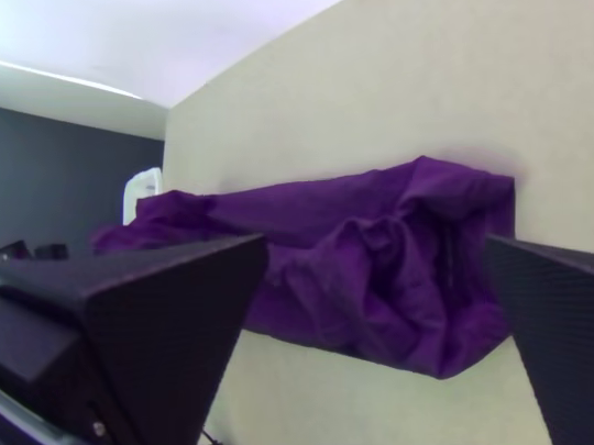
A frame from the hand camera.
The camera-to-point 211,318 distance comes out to 8.6 cm.
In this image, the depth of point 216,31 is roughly 67.0 cm.
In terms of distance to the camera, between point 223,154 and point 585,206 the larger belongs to point 223,154.
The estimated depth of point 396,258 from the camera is 25.6 cm.
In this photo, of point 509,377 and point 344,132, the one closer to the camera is point 509,377.
